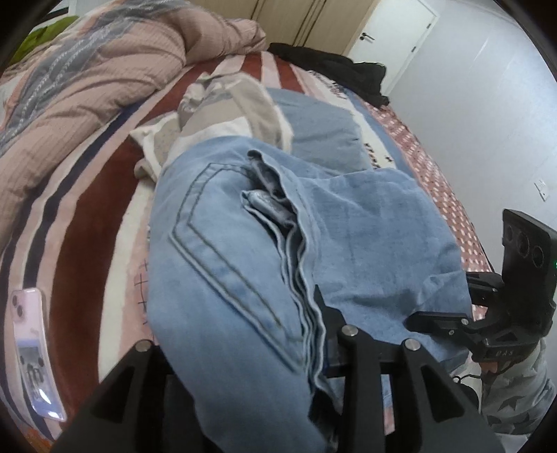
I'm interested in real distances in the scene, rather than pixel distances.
Going straight from the point at (135, 283) to the point at (333, 334) covers seventeen centimetres.
The range from the camera to the point at (333, 334) is eight centimetres.
The point at (186, 145) is at a depth of fourteen centimetres.
Behind the point at (364, 297), at a greater camera distance, sits the point at (269, 68), by forty-eight centimetres.
The photo places the point at (272, 56) at a depth of seventy-five centimetres.
From where the picture was taken, the point at (263, 116) is about sixteen centimetres away.
The vector from the point at (263, 116) to the point at (269, 68) has a length of sixty-nine centimetres.
